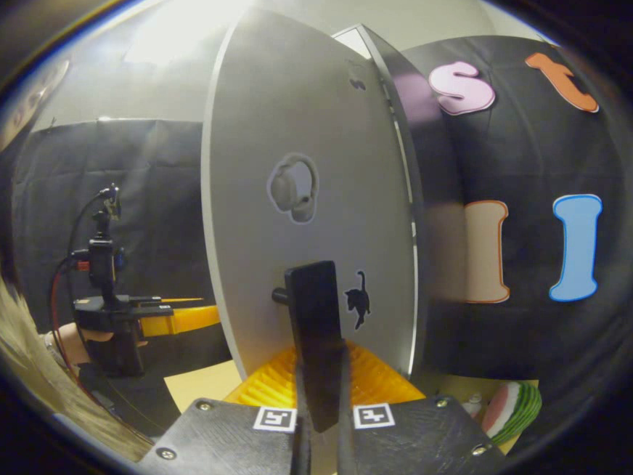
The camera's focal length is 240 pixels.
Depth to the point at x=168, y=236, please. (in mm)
Roughly 802 mm from the viewpoint.
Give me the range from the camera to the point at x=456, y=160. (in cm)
Its depth is about 43.3 cm.
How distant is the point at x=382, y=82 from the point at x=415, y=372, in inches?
About 18.2 in, straight-line.
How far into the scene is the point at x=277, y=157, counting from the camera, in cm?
Somewhere near 13.6 cm.
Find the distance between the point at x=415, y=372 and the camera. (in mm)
The depth is 241 mm.
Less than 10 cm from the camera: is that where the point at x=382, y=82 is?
no
